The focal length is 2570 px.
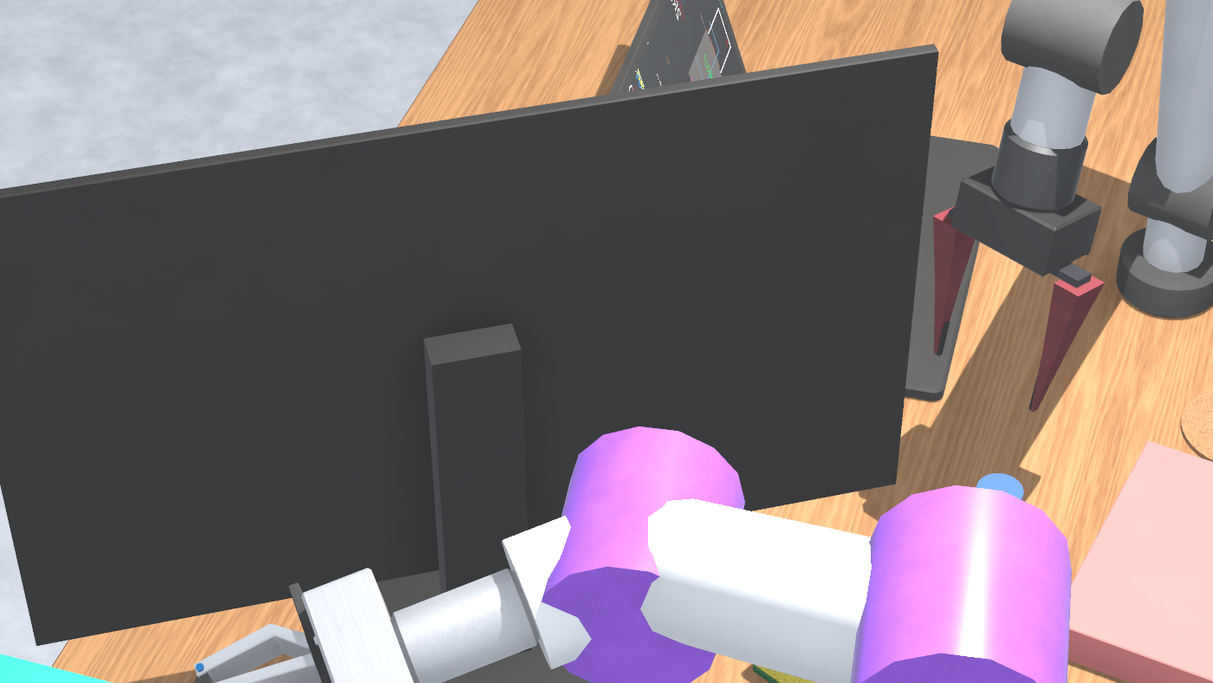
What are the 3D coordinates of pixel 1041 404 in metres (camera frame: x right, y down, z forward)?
(0.325, 0.047, 1.923)

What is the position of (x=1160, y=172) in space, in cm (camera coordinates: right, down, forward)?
(41.5, -12.6, 192.9)

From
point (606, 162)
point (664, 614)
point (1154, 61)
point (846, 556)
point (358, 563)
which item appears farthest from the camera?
point (1154, 61)

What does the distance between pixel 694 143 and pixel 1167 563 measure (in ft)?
1.609

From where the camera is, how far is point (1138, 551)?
1.766 m

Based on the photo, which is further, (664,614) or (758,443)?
(758,443)

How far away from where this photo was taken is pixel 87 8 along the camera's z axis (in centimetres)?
357.2

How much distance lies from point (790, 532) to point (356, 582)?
0.841 ft

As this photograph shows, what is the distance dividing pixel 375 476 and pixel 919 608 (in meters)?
0.513

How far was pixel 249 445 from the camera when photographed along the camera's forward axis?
1.580 m

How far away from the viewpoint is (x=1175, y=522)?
70.35 inches

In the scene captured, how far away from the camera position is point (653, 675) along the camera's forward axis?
1.428m

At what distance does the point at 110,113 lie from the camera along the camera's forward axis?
3389 mm

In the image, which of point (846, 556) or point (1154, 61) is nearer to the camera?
point (846, 556)

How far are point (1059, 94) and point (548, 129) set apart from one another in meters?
0.325

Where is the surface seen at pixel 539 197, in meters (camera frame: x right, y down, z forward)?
(-0.039, -0.085, 1.511)

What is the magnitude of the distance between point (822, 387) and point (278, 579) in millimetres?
374

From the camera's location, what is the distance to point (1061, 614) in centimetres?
123.1

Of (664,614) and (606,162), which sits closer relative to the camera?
(664,614)

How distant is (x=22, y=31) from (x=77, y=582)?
6.728 feet

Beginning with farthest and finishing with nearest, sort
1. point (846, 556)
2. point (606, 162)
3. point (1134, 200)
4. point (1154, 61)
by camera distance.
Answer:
point (1154, 61), point (1134, 200), point (606, 162), point (846, 556)

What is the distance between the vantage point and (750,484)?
5.632ft

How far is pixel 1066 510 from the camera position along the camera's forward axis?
1840 mm
